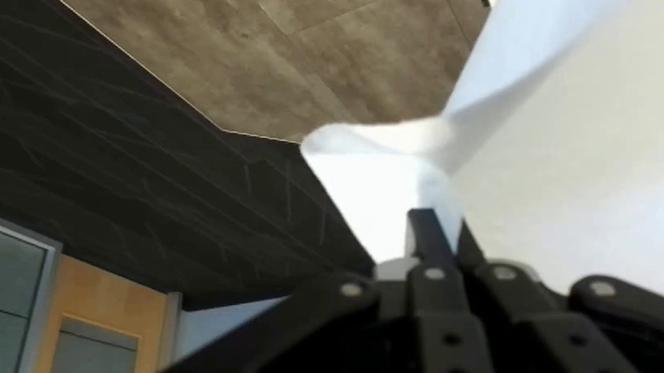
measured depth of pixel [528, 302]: 117 mm.
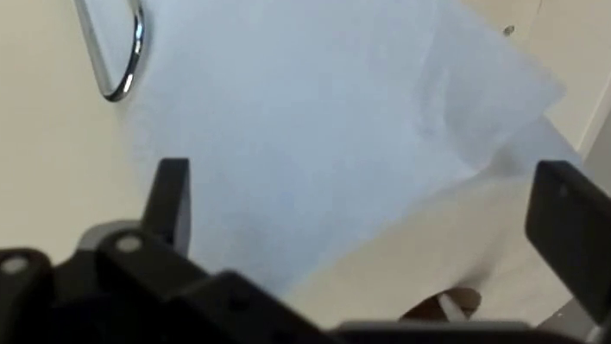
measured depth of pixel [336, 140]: 187 mm.
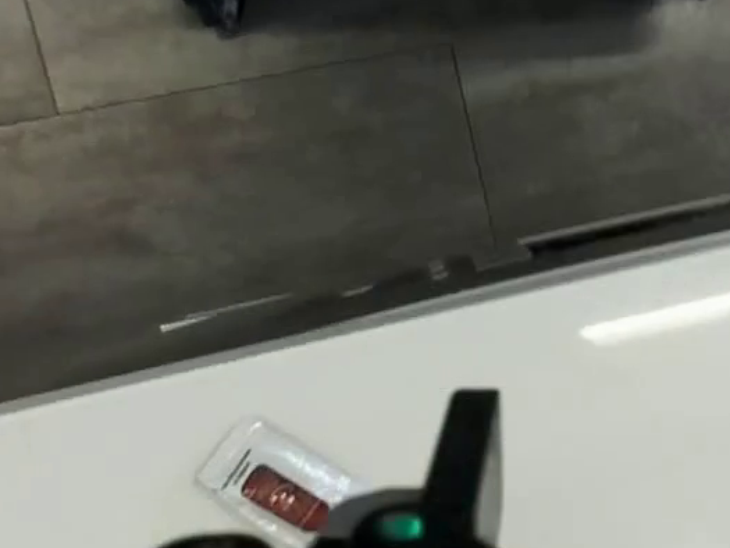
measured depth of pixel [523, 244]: 1348 mm.
